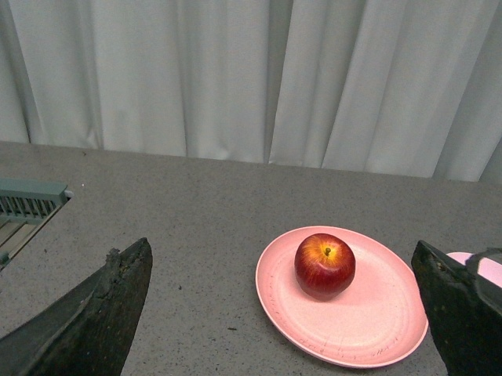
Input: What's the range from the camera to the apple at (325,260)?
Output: 39.4 cm.
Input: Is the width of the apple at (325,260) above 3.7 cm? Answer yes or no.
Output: Yes.
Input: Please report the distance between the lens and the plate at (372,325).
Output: 39.5 cm.
